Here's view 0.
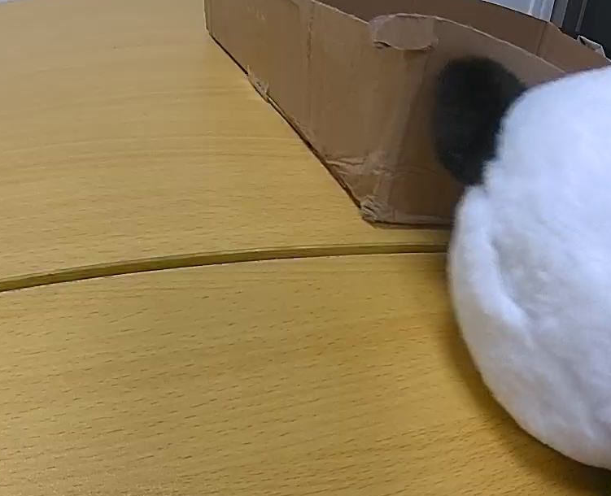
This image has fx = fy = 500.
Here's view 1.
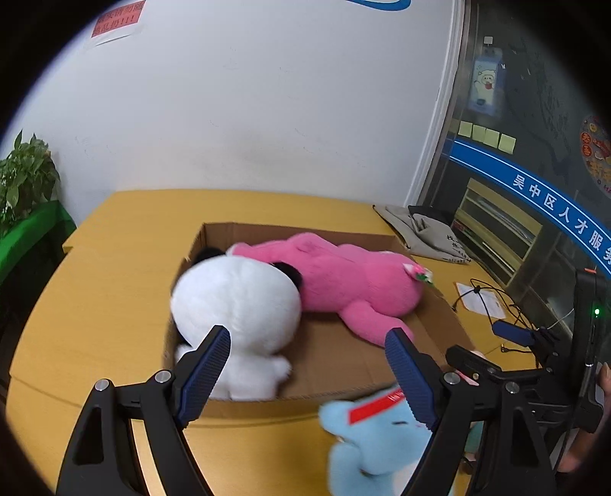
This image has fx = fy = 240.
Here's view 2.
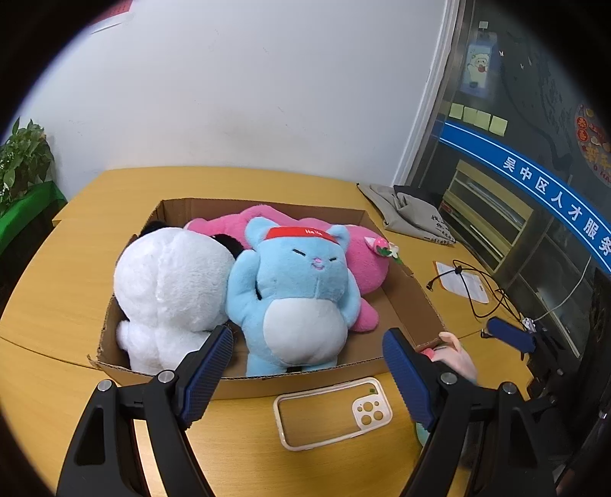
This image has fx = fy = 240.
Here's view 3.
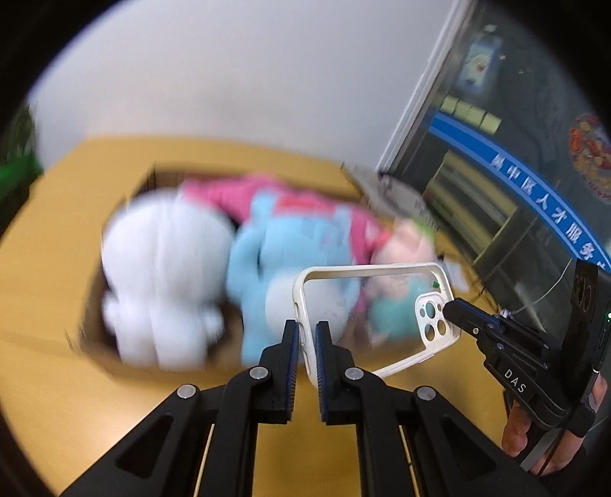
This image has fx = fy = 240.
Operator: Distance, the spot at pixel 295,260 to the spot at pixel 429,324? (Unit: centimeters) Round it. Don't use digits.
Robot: Fourteen centimetres
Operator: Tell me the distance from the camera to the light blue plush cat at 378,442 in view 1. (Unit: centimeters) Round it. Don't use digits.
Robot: Seventeen centimetres
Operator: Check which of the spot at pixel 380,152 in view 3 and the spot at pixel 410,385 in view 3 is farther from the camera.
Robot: The spot at pixel 380,152 in view 3
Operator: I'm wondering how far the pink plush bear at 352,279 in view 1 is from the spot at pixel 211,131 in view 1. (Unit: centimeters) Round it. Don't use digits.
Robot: Sixty-eight centimetres
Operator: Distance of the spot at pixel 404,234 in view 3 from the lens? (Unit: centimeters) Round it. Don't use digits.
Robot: Thirty centimetres
